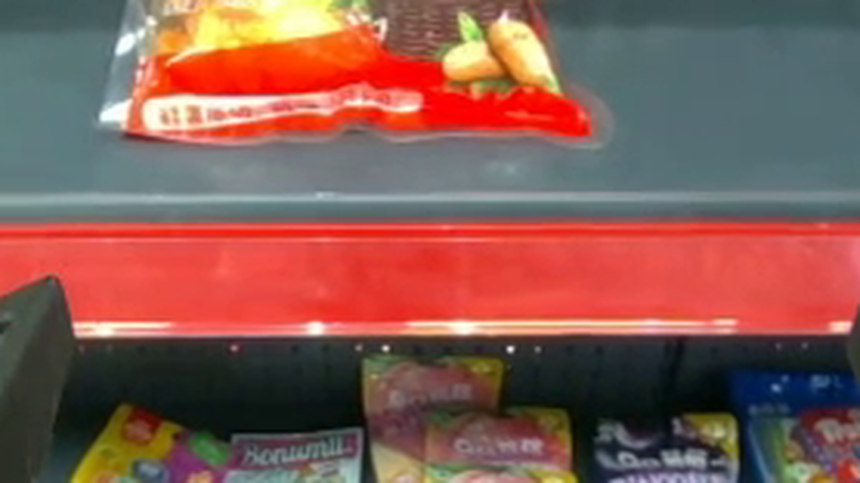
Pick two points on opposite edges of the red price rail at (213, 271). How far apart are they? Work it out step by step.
True size ≈ 3.8 cm
Edges: (213, 226), (213, 334)
Size in pixels = 334 − 226 = 108 px
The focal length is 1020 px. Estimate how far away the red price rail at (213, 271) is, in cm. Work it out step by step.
Distance from the camera = focal length × true size / size in pixels = 1020 × 3.8 / 108 = 35.9 cm
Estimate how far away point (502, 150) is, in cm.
37.9
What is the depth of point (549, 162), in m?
0.373
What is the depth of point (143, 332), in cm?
35.6
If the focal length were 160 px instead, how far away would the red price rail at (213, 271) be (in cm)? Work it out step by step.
Distance from the camera = focal length × true size / size in pixels = 160 × 3.8 / 108 = 5.6 cm
